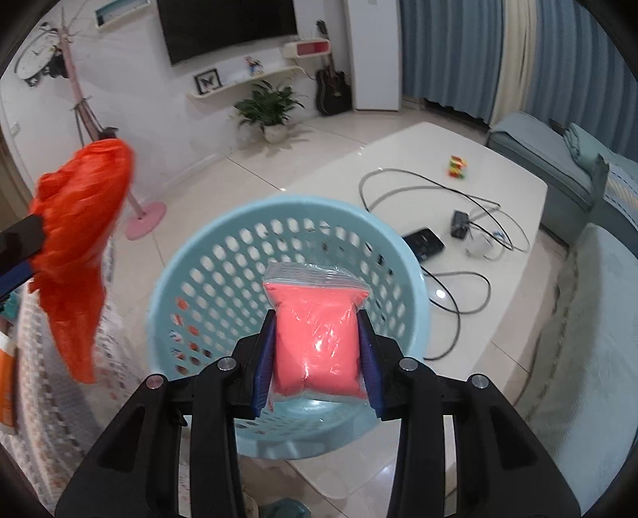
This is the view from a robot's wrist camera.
1. Depth estimate for the pink coat stand at (135, 207), please.
132.7 cm
2. What's the as-the-crow-flies distance from the pink coat stand at (135, 207) to the low white table at (513, 187)?
208.3 cm
3. distance camera the spot at pixel (231, 230)
28.6 cm
4. The spot at pixel (201, 253) or the low white table at (513, 187): which one is nearer the camera?
The spot at pixel (201, 253)
5. The spot at pixel (219, 165) is how far from the camera?
172.8 cm
6. How much distance separates the camera from the spot at pixel (174, 75)?
111.5 cm
